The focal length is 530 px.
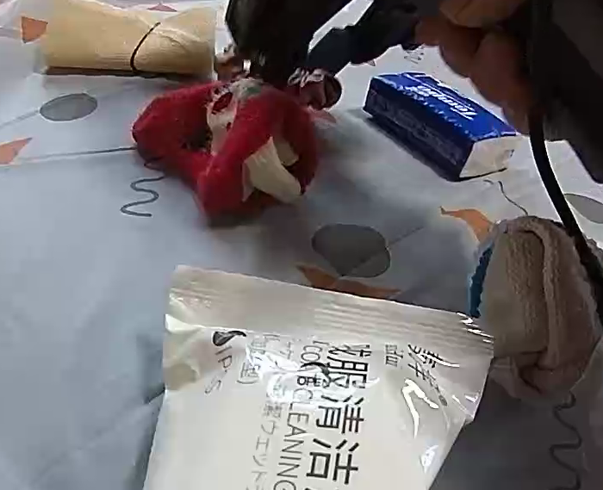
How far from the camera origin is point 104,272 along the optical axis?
0.17 m

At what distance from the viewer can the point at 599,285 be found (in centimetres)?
13.9

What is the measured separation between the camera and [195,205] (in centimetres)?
21.0

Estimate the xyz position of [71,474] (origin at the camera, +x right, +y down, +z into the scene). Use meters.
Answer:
(-0.058, 0.056, 0.115)

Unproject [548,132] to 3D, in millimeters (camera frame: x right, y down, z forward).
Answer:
(70, -36, 139)

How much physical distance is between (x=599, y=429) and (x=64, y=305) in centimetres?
18.8

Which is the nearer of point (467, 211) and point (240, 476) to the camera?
point (240, 476)

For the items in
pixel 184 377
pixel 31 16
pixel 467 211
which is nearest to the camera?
pixel 184 377

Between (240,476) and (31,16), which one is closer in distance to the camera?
(240,476)

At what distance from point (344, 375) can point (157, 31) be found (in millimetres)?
263

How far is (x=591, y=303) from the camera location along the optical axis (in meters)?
0.14

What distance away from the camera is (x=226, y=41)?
13.88 inches

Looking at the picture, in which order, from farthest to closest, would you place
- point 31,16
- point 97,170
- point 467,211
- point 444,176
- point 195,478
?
point 31,16, point 444,176, point 467,211, point 97,170, point 195,478

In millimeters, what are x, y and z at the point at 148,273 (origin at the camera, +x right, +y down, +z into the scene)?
(-52, 9, 176)

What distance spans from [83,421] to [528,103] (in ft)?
0.51

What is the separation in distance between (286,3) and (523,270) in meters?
0.11

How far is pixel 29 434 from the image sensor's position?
0.396 ft

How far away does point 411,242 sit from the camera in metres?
0.21

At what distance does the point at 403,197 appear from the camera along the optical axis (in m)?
0.24

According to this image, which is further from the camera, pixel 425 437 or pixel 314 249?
pixel 314 249

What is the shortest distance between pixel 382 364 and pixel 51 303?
0.360 ft

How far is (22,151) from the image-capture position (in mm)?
224

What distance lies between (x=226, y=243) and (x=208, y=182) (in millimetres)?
24
